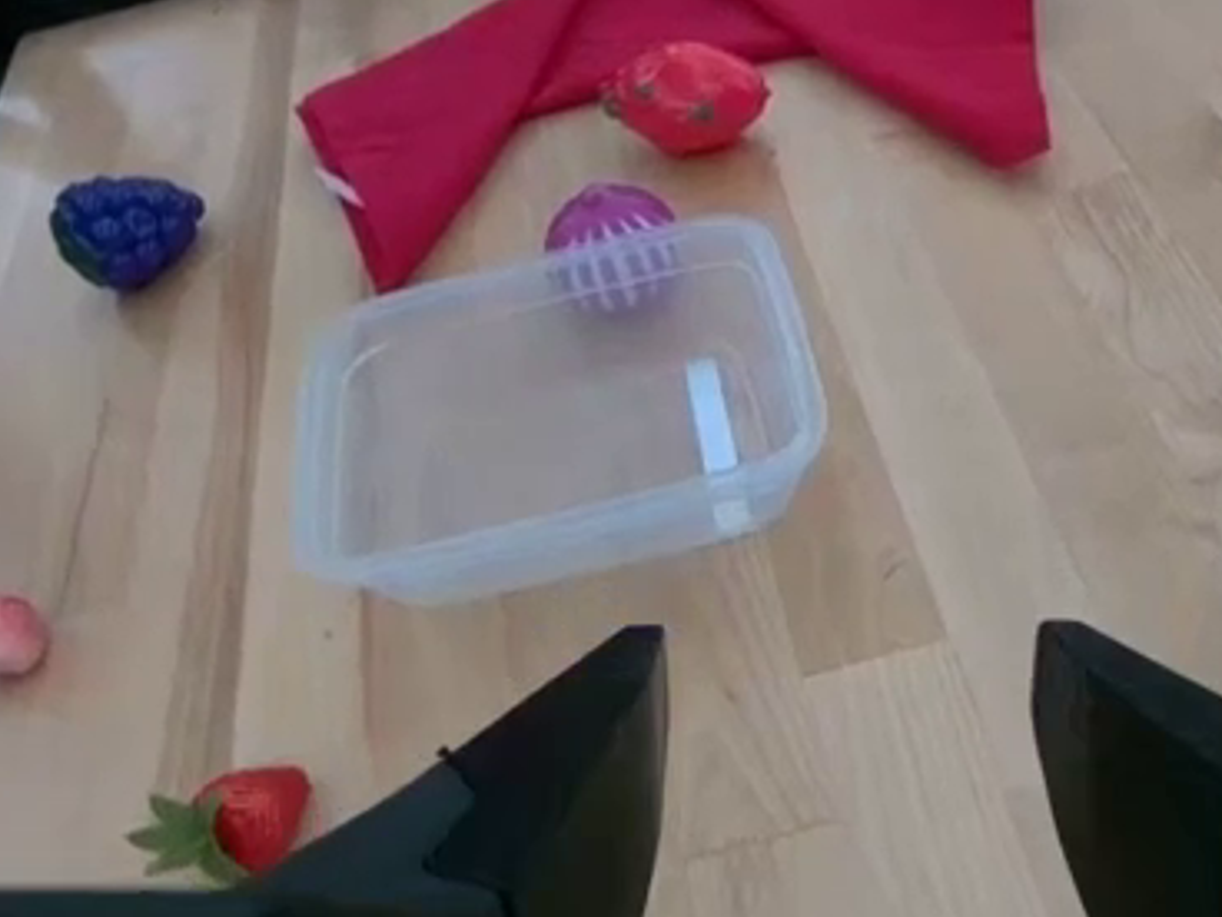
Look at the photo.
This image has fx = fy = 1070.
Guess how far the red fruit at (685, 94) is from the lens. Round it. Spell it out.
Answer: Forty-seven centimetres.
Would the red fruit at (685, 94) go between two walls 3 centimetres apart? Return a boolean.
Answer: False
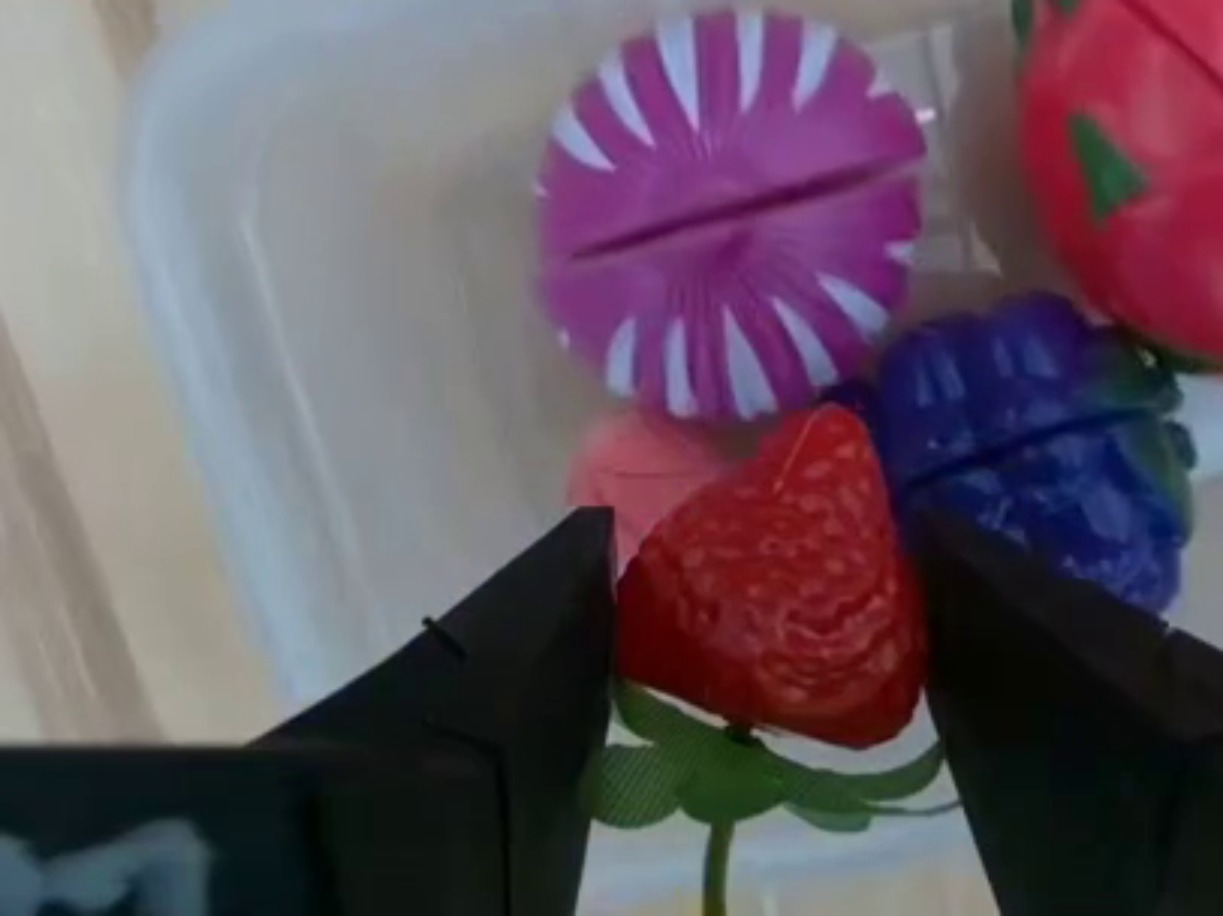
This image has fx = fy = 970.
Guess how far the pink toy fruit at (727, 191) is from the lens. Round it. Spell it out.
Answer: Twelve centimetres.
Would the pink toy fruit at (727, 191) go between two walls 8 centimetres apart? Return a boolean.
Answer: True
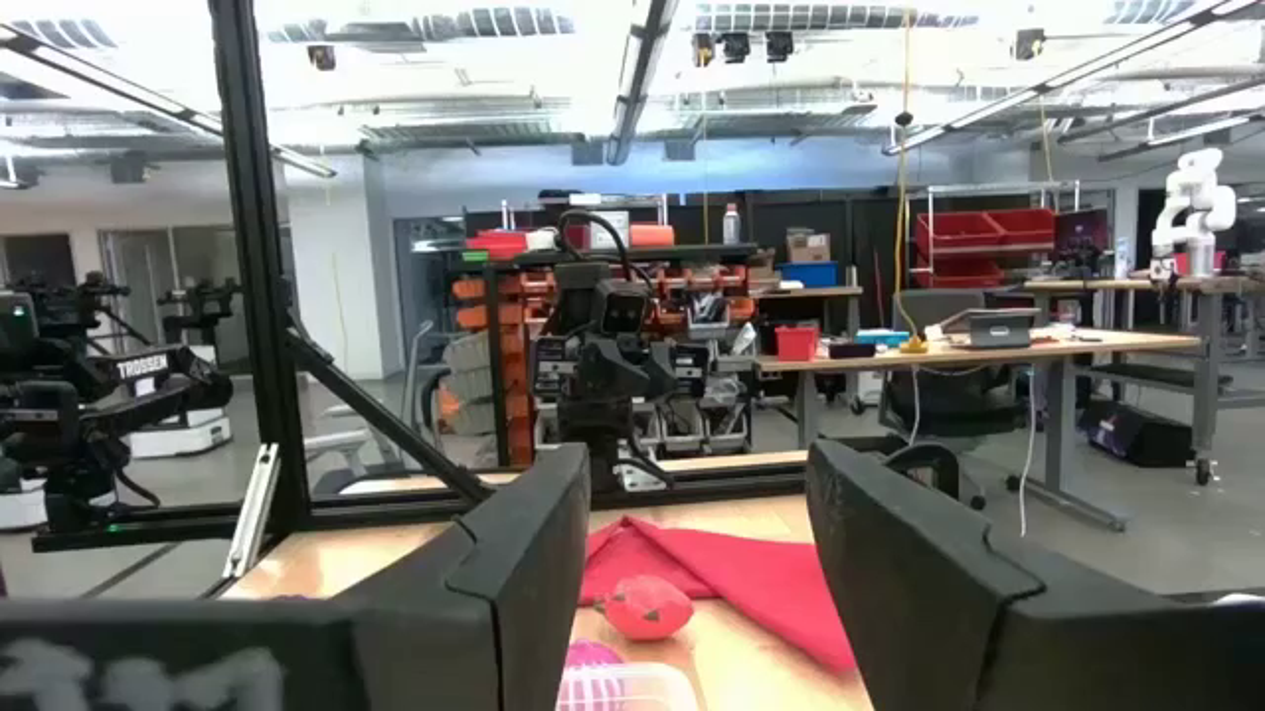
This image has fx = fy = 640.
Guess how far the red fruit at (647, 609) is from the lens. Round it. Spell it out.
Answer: Forty-seven centimetres.
